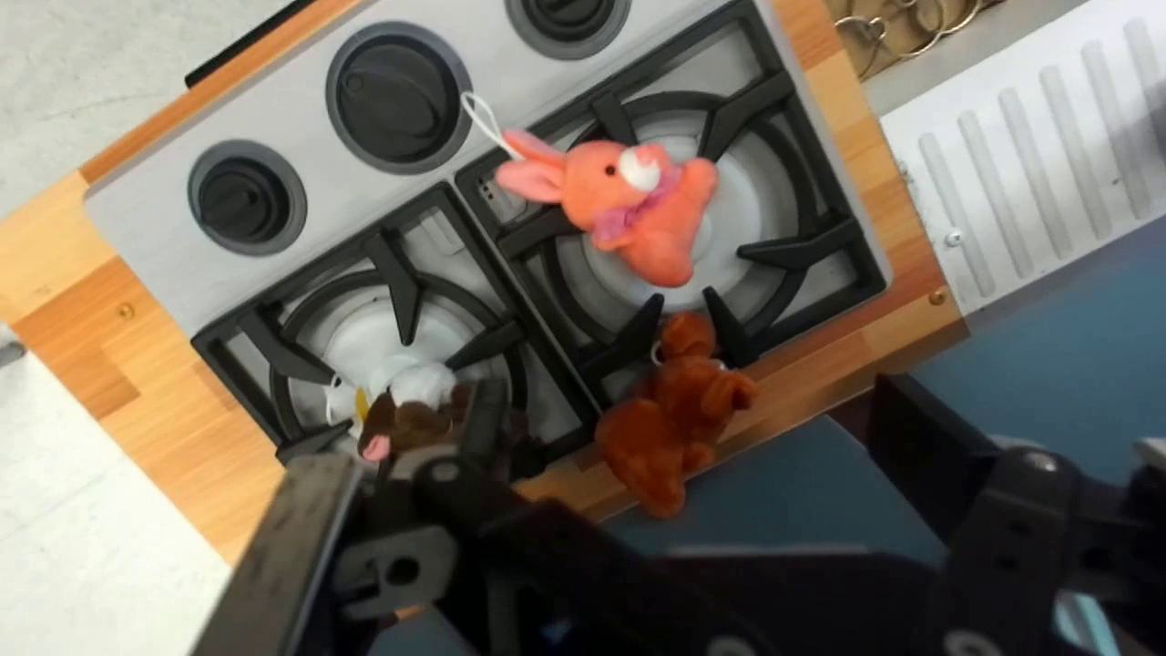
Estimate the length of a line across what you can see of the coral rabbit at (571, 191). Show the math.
True span ≈ 7.8 cm
Edge pixels: (496, 170), (699, 227)
Apparent span = √((699 − 496)² + (227 − 170)²) = 211 px
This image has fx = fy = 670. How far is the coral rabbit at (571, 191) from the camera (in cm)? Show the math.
Distance = focal length × true span ÷ apparent span = 670 × 7.8 ÷ 211 = 24.8 cm
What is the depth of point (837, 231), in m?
0.272
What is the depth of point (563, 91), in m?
0.268
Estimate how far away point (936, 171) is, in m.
0.297
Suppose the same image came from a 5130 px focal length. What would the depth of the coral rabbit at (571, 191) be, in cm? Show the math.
Distance = focal length × true span ÷ apparent span = 5130 × 7.8 ÷ 211 = 189.6 cm
